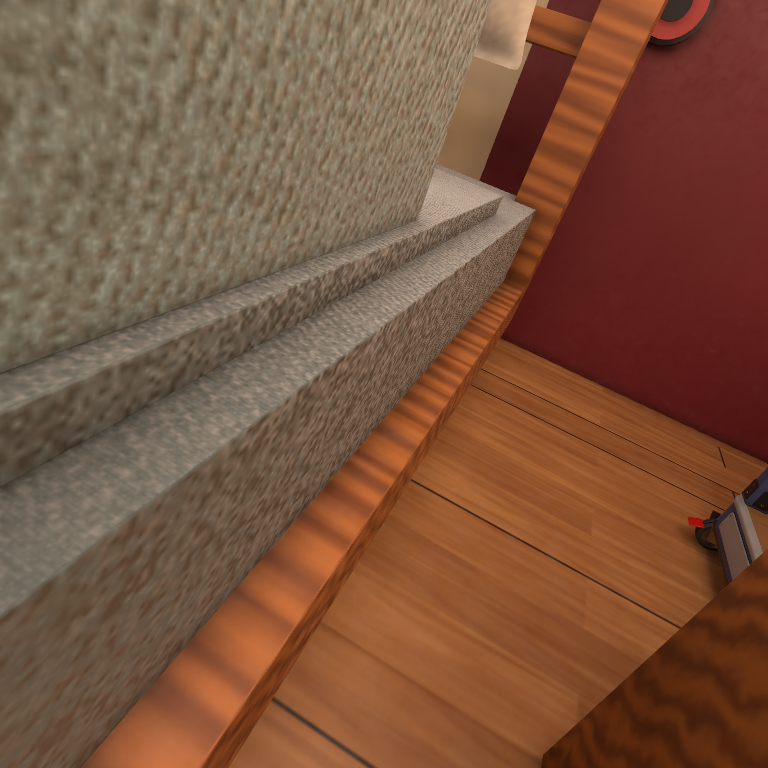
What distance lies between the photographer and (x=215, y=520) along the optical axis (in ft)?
1.026

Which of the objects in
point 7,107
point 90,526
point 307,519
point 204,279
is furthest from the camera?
point 307,519

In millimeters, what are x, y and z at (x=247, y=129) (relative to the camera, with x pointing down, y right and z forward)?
(-141, -76, 280)

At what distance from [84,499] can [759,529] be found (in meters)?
1.250

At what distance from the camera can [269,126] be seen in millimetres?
296

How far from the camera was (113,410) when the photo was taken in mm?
257

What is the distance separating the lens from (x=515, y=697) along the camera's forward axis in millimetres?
761

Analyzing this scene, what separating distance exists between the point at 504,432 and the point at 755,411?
0.933m

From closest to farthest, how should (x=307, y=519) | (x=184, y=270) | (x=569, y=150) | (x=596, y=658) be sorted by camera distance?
1. (x=184, y=270)
2. (x=307, y=519)
3. (x=596, y=658)
4. (x=569, y=150)

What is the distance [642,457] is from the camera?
4.843 feet

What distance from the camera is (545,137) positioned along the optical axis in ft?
3.939

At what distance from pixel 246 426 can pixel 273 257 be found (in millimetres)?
139

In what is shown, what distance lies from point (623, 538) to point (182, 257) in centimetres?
116.4

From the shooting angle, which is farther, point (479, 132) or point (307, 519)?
point (479, 132)

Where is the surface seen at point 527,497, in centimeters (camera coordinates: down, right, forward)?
(26.1, 33.0, 116.3)

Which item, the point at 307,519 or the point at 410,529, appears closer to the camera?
the point at 307,519

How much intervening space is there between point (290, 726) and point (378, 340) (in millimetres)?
518

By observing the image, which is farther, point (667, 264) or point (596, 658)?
point (667, 264)

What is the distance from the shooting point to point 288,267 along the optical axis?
0.397 meters

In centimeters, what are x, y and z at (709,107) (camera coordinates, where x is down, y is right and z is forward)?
(-76.2, 89.7, 139.2)

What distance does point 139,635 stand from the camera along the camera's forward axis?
29.0 centimetres

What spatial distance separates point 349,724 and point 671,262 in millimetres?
1549

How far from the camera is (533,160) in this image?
1.230m
